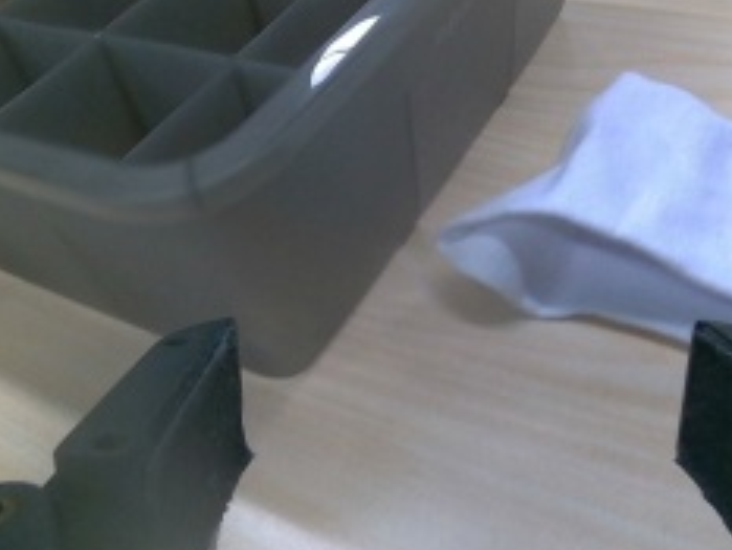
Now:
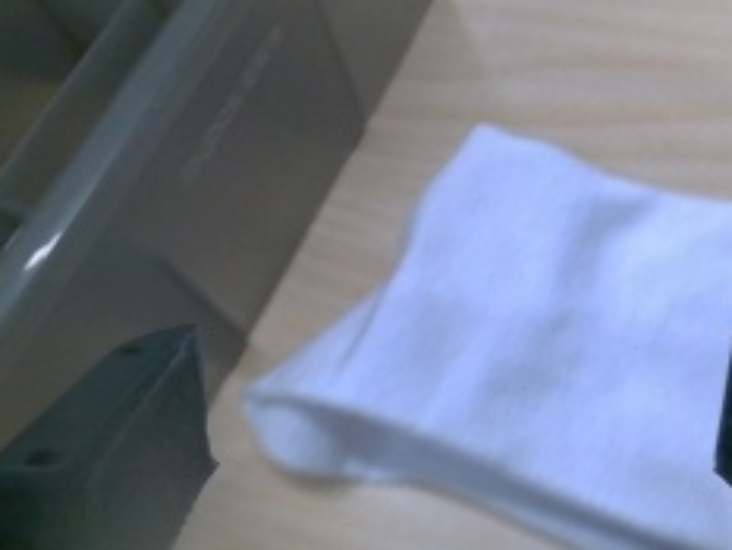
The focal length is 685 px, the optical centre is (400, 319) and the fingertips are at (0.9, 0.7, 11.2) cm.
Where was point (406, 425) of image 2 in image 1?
[608, 228]
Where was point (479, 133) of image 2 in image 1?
[626, 76]
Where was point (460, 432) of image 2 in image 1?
[649, 240]
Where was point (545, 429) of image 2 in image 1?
[710, 253]
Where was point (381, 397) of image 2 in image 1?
[587, 209]
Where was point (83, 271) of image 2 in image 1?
[366, 85]
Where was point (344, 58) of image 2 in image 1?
[515, 19]
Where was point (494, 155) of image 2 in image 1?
[642, 88]
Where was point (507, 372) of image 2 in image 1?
[676, 212]
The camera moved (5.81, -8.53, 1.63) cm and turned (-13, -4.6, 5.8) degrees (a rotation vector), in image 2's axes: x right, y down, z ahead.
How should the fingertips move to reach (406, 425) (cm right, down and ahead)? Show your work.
Match in image 1: (608, 228)
Lens distortion: small
With the camera's turn undone = (608, 228) rotated by (13, 4.6, -5.8) degrees = (666, 31)
Parallax in y = 31 − 425 = -394 px
Pixels from centre = 31 − 319 = -288 px
Depth = (focal length × move down − pixels from centre × move ahead) / parallax = (685 × (-8.53) − (-288) × 1.63) / (-394) = (-5843.05 − (-469.44)) / (-394) = -5373.61 / (-394) = 13.6 cm
Right of the camera = (x − centre x) × depth / focal length = (406 − 400) × 13.6 / 685 = 0.1 cm
Down from the camera = (y − centre y) × depth / focal length = (425 − 319) × 13.6 / 685 = 2.1 cm
From the fingertips = (right, down, depth) − fingertips = (0.1, 2.1, 13.6) − (0.9, 0.7, 11.2) = (-0.8, 1.4, 2.4) cm
Between the fingers? no
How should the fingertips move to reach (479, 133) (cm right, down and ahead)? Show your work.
Match in image 1: (626, 76)
Lens distortion: small
With the camera's turn undone = (626, 76) rotated by (13, 4.6, -5.8) degrees = (683, -159)
Parallax in y = -159 − 133 = -292 px
Pixels from centre = -159 − 319 = -478 px
Depth = (focal length × move down − pixels from centre × move ahead) / parallax = (685 × (-8.53) − (-478) × 1.63) / (-292) = (-5843.05 − (-779.14)) / (-292) = -5063.91 / (-292) = 17.3 cm
Right of the camera = (x − centre x) × depth / focal length = (479 − 400) × 17.3 / 685 = 2.0 cm
Down from the camera = (y − centre y) × depth / focal length = (133 − 319) × 17.3 / 685 = -4.7 cm
From the fingertips = (right, down, depth) − fingertips = (2.0, -4.7, 17.3) − (0.9, 0.7, 11.2) = (1.1, -5.4, 6.1) cm
Between the fingers? no
